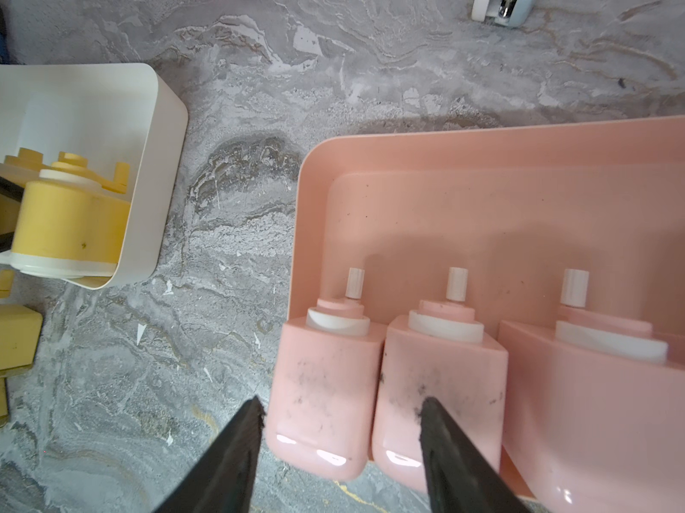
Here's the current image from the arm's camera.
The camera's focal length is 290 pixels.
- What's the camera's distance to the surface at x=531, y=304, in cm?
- 18.6 centimetres
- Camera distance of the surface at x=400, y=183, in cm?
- 21.6 centimetres
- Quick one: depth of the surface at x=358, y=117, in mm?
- 233 millimetres
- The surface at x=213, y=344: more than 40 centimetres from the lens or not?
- no
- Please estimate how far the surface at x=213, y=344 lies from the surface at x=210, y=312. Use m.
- 0.025 metres
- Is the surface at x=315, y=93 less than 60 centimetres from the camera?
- yes
